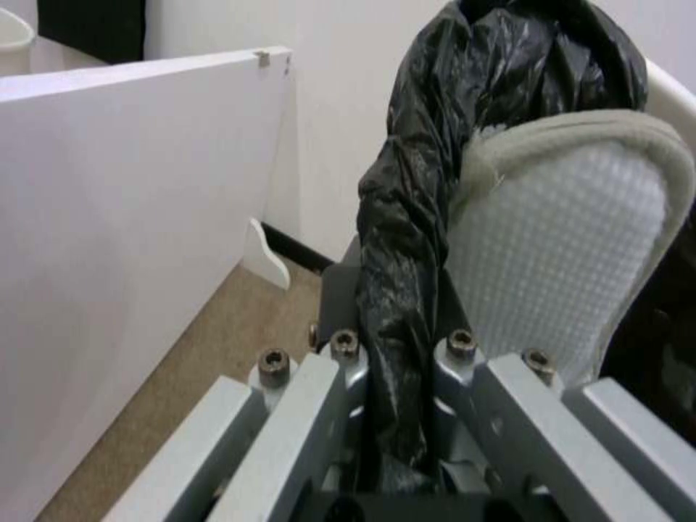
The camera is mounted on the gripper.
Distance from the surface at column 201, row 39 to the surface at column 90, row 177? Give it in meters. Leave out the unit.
0.638
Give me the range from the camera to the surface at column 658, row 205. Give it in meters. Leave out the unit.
0.107
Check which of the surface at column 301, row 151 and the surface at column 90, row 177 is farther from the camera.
surface at column 301, row 151
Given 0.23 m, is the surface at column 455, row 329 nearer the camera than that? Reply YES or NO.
YES
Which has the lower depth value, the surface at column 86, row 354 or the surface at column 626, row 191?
surface at column 626, row 191
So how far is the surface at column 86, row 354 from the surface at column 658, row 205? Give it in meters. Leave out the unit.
0.542
